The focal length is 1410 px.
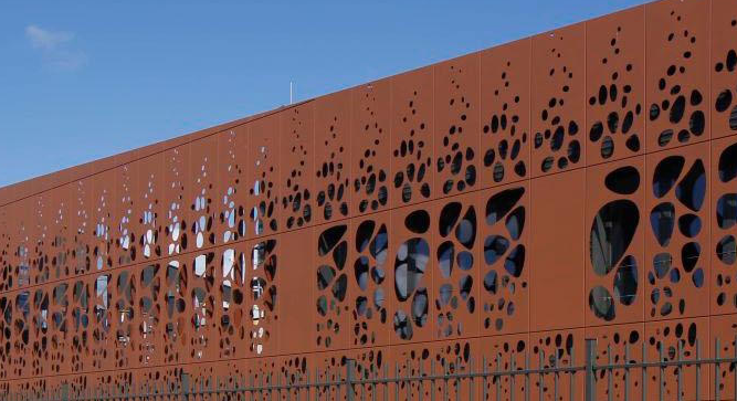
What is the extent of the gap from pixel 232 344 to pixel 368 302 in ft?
14.8

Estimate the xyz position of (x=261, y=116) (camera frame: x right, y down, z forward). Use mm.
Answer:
(-2022, -1591, 26995)

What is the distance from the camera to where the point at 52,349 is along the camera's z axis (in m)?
33.2

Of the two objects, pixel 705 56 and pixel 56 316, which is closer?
pixel 705 56

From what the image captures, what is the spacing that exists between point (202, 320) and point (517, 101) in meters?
9.86

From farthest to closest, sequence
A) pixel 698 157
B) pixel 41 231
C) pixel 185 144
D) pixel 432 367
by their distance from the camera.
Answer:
pixel 41 231 > pixel 185 144 > pixel 432 367 > pixel 698 157

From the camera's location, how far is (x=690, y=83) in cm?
1816

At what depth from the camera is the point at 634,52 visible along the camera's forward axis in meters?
19.0

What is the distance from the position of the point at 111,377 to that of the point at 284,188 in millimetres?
7333

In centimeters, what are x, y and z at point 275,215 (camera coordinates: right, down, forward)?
(-172, 29, 2642)

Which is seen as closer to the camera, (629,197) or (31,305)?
(629,197)

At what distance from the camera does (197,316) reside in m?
28.3

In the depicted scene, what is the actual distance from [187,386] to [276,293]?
1214 cm

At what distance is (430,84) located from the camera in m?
22.6

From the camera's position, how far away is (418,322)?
22356 mm

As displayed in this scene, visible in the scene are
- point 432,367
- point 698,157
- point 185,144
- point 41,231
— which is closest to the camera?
point 698,157

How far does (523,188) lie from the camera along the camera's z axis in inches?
815

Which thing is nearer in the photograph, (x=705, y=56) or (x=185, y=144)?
(x=705, y=56)

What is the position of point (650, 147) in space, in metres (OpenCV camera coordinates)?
(3.76, -0.71, 18.60)

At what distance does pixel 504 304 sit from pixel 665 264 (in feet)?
10.8

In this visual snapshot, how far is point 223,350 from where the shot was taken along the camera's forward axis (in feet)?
89.9

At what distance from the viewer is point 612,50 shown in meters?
19.3

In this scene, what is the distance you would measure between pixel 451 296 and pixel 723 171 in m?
5.55
